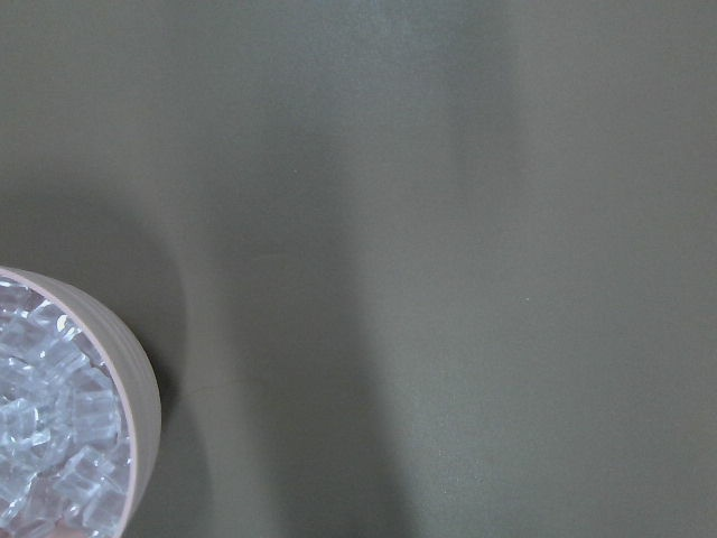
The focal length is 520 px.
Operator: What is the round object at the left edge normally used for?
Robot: It is a container used for holding things.
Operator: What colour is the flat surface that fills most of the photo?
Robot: Grey
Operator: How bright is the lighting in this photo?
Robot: Rather dim, with soft shadows
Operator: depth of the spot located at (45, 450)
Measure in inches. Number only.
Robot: 12.2
